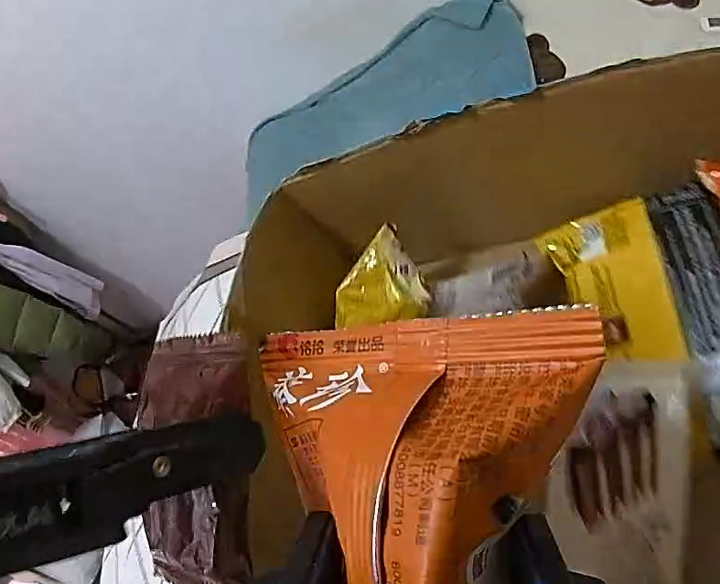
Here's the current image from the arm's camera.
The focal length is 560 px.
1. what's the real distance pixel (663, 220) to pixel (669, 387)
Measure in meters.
0.103 meters
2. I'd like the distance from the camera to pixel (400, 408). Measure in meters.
0.097 meters
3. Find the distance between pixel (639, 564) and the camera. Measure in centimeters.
19.3 centimeters
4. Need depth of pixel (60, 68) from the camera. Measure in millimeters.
1231 millimeters
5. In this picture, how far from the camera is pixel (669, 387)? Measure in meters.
0.206 meters
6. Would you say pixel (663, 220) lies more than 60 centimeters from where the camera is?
nope
